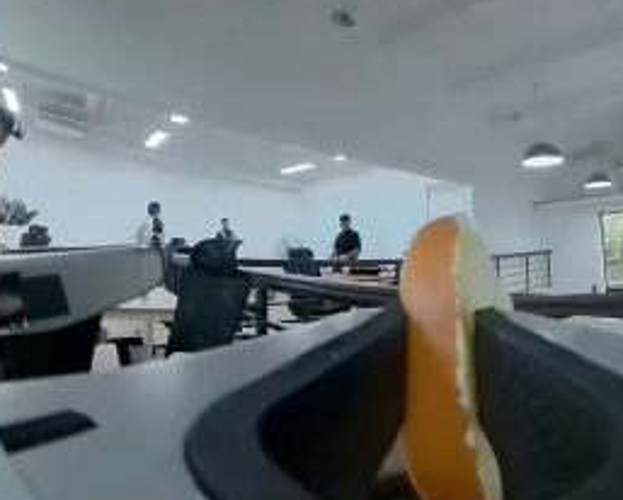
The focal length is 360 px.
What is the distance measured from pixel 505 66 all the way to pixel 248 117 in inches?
131.42

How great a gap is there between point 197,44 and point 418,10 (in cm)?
235.2

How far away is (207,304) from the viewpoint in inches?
74.74

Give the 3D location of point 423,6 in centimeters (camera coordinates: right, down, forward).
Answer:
(107.0, -257.4, 317.7)

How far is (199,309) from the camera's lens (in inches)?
75.33

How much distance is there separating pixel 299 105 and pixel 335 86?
525mm

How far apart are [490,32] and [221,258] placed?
376.6 centimetres

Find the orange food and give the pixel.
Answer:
[439, 355]

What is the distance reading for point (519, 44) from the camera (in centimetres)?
341.2

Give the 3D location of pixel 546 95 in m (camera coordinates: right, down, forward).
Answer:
(3.443, -2.178, 4.299)

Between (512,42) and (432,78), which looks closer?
(512,42)

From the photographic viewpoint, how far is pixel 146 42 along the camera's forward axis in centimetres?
295.8

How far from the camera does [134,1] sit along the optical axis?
2.774 m

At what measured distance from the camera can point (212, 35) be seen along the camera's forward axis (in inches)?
124.99

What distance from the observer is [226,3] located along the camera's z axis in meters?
3.110

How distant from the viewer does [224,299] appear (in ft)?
6.093
